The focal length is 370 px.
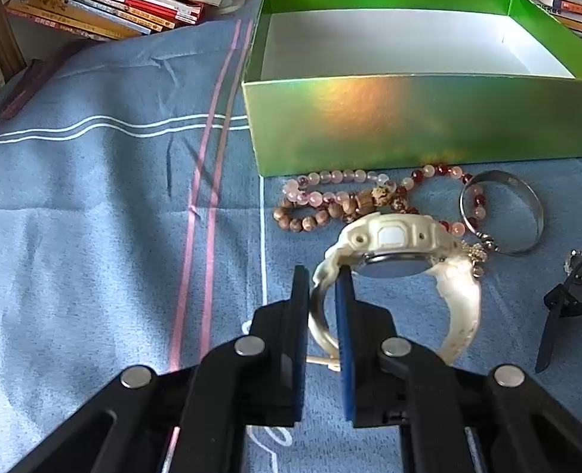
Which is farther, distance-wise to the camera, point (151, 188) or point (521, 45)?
point (521, 45)

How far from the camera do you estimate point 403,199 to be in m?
0.215

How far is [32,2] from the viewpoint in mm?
345

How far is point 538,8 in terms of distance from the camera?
24.6 cm

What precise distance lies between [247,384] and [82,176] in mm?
258

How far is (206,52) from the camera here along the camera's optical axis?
362 millimetres

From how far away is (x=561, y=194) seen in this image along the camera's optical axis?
20.6cm

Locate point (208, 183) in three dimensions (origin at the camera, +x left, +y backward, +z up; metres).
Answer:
(0.056, -0.244, 0.035)

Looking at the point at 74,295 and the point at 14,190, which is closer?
the point at 74,295

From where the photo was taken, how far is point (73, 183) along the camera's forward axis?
0.856ft

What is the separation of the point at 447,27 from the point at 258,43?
22.9cm

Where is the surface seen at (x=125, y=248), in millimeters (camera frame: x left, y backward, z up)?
(105, -216, -10)

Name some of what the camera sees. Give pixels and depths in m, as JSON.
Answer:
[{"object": "green box", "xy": [431, 123], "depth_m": 0.202}, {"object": "cream watch", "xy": [402, 248], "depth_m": 0.117}]

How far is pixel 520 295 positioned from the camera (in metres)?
0.173

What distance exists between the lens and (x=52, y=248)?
224 mm

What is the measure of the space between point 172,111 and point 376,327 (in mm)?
277

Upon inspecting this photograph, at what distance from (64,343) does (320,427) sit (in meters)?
0.151

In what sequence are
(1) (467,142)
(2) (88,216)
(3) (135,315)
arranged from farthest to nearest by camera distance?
(2) (88,216) → (1) (467,142) → (3) (135,315)
